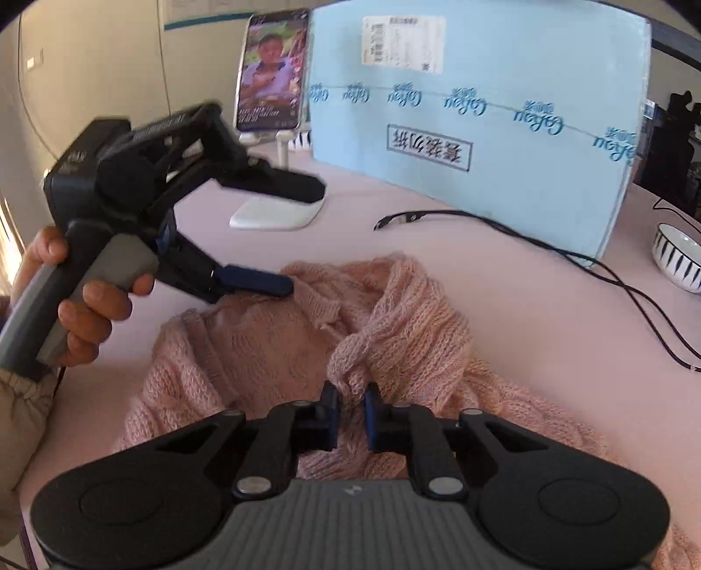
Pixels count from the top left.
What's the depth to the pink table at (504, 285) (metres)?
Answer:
0.270
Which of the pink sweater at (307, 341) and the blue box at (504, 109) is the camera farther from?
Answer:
blue box
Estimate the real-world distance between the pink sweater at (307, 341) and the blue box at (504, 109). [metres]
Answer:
0.291
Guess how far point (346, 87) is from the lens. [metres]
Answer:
0.391
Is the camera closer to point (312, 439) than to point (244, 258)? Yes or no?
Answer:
Yes
